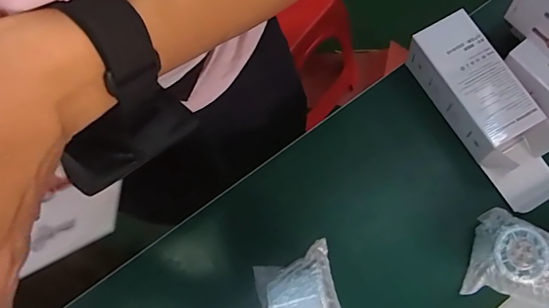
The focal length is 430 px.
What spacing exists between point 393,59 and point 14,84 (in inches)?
48.09

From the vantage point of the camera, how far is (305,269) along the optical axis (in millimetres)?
431

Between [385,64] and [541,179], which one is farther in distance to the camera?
[385,64]

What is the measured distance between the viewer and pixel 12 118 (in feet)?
0.554

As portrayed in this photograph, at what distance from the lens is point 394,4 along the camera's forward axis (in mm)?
1192

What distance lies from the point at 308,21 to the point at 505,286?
69.8 cm

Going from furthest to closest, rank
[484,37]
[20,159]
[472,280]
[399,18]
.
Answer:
[399,18], [484,37], [472,280], [20,159]

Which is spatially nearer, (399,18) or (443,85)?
(443,85)

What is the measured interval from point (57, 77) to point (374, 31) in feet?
4.019

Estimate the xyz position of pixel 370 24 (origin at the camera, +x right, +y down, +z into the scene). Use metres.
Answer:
(0.305, -0.403, 1.285)

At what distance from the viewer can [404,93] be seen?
0.547m

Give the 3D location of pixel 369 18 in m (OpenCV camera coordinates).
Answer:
(0.299, -0.420, 1.277)

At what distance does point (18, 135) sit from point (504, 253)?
0.409 meters

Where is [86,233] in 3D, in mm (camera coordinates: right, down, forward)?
(-120, 52, 303)

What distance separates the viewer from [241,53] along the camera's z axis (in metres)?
0.430

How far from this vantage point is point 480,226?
435mm

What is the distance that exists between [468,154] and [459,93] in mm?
93

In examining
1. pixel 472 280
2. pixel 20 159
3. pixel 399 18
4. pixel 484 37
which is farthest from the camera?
pixel 399 18

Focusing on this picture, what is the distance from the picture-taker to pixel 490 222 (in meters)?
0.421

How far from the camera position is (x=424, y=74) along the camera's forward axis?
19.84 inches

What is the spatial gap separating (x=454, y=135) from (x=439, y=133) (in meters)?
0.021

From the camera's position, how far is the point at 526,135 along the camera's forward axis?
0.470 meters

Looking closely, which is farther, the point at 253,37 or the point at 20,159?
the point at 253,37
